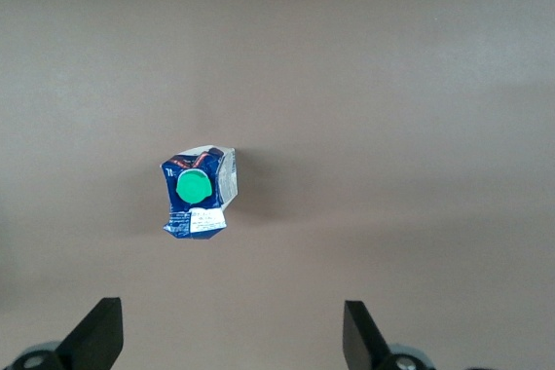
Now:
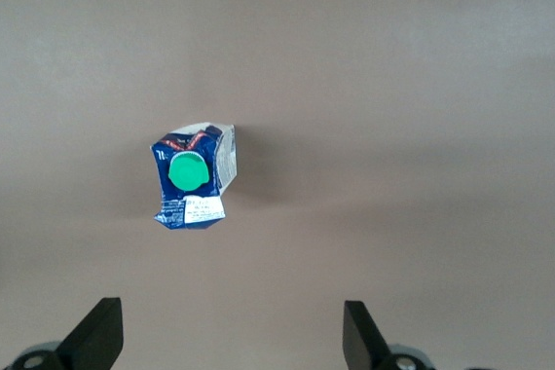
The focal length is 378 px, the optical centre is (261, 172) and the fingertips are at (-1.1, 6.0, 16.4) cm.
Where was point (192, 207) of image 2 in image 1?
[197, 218]
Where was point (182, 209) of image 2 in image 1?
[188, 220]
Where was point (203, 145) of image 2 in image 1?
[206, 163]
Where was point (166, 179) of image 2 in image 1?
[174, 193]
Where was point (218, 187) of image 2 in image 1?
[220, 202]
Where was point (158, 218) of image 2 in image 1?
[166, 228]
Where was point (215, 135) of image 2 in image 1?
[217, 155]
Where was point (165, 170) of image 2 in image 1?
[173, 185]
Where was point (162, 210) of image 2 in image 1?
[170, 221]
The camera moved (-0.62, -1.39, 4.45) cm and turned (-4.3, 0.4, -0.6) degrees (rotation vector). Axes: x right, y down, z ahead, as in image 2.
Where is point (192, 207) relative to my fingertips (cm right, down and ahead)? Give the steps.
In image 1: (197, 218)
Lens distortion: small
With the camera's turn undone = (197, 218) rotated by (4.3, -0.4, 0.6) degrees = (194, 189)
Shift in y = 189 - 207 = -18 px
Pixels from centre = 189 - 172 = 17 px
Depth = (focal length * move down - pixels from centre * move ahead) / shift = (378 * (-1.39) - 17 * 4.45) / (-18) = (-525.42 - 75.65) / (-18) = -601.07 / (-18) = 33.4 cm
Right of the camera = (x - centre x) * depth / focal length = (192 - 261) * 33.4 / 378 = -6.1 cm
Down from the camera = (y - centre y) * depth / focal length = (207 - 172) * 33.4 / 378 = 3.1 cm
From the fingertips = (right, down, depth) - fingertips = (-6.1, 3.1, 33.4) - (-1.1, 6.0, 16.4) = (-5.0, -2.9, 17.0) cm
Between the fingers? no
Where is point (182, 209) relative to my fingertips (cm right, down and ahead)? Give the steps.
In image 1: (188, 220)
Lens distortion: small
With the camera's turn undone = (188, 220) rotated by (4.3, -0.4, 0.6) degrees = (185, 191)
Shift in y = 191 - 209 = -18 px
Pixels from centre = 191 - 172 = 19 px
Depth = (focal length * move down - pixels from centre * move ahead) / shift = (378 * (-1.39) - 19 * 4.45) / (-18) = (-525.42 - 84.55) / (-18) = -609.97 / (-18) = 33.9 cm
Right of the camera = (x - centre x) * depth / focal length = (182 - 261) * 33.9 / 378 = -7.1 cm
Down from the camera = (y - centre y) * depth / focal length = (209 - 172) * 33.9 / 378 = 3.3 cm
From the fingertips = (right, down, depth) - fingertips = (-7.1, 3.3, 33.9) - (-1.1, 6.0, 16.4) = (-6.0, -2.7, 17.5) cm
Between the fingers? no
